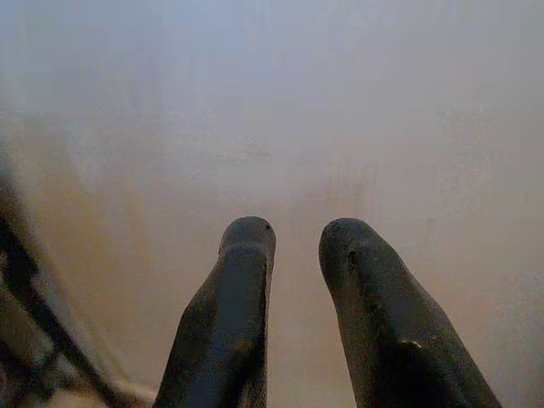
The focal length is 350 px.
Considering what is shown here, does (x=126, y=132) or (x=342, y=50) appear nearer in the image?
(x=342, y=50)

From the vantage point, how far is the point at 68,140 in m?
0.346

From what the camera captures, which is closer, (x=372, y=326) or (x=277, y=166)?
(x=372, y=326)

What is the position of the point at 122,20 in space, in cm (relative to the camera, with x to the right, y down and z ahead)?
(-10.8, -13.2, 25.2)

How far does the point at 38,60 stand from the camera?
29.6 cm

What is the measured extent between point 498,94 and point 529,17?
0.042m

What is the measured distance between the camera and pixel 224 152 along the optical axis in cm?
29.9

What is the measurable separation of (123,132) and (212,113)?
96mm

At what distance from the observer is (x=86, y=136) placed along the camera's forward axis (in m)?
0.336

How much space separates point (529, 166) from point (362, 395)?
0.757 feet

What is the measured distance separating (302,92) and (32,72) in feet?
0.789

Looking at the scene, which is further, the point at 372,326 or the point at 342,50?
the point at 342,50

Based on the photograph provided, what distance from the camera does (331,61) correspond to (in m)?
0.228

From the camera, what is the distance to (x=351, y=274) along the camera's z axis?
77mm

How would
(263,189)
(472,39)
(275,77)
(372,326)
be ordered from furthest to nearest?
1. (263,189)
2. (275,77)
3. (472,39)
4. (372,326)

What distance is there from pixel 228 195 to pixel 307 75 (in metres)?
0.135

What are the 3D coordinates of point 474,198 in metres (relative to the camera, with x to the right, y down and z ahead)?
(0.149, -0.004, 0.259)

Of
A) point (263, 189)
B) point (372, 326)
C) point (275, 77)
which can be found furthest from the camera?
point (263, 189)

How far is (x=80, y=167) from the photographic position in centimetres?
36.6

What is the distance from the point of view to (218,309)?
0.063 metres

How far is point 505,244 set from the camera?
10.81 inches

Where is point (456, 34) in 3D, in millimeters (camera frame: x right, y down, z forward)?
(105, -97, 200)

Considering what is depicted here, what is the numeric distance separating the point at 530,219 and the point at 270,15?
23.2 cm
